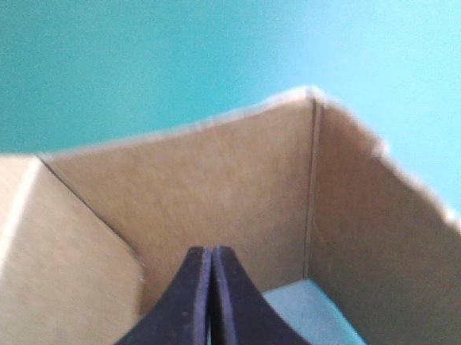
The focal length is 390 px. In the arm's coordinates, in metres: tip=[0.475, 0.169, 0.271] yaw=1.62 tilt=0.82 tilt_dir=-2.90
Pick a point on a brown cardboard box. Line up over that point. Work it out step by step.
Brown cardboard box: pixel (282, 180)
Going straight down, the gripper lands at: (254, 321)
Offset right in the picture ~ 0.025 m
Offset up in the picture ~ 0.052 m
Picture right, in the arm's axes = (cos(yaw), sin(yaw)) = (cos(1.62), sin(1.62)) = (-0.049, 0.999)
Picture up, in the arm's axes = (-sin(yaw), cos(yaw)) = (-0.999, -0.049)
Move = offset right * picture right + offset up * picture up = 0.025 * (-0.049, 0.999) + 0.052 * (-0.999, -0.049) = (-0.053, 0.022) m
New position = tip + move = (0.475, 0.169) + (-0.053, 0.022) = (0.422, 0.191) m
Length of the move = sqrt((-0.053)**2 + 0.022**2) = 0.057 m
Lined up before moving (within 0.02 m)? 0.057 >= 0.02, so no
